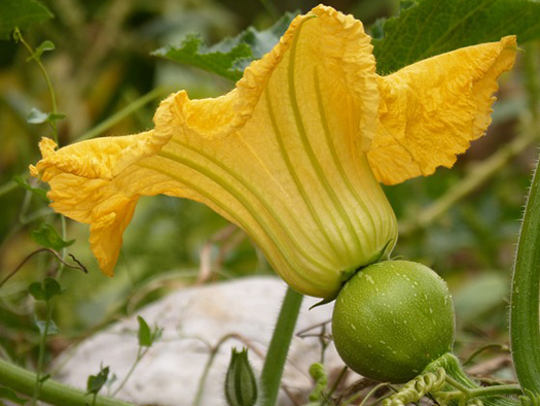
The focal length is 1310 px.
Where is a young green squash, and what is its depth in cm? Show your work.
Pixel: (393, 320)
Opposite edges: (343, 359), (444, 282)
Size in pixels = √((444 − 343)² + (359 − 282)²) = 127 px
Actual size ≈ 4.3 cm
Depth = focal length × actual size ÷ size in pixels = 1310 × 4.3 ÷ 127 = 44.4 cm
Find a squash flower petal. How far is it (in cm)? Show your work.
Pixel: (290, 149)
Opposite edges: (56, 207), (492, 100)
Size in pixels = √((492 − 56)² + (207 − 100)²) = 449 px
Actual size ≈ 15.6 cm
Depth = focal length × actual size ÷ size in pixels = 1310 × 15.6 ÷ 449 = 45.5 cm
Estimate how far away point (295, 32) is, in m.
0.44
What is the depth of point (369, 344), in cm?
44.3
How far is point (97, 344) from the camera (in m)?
0.67
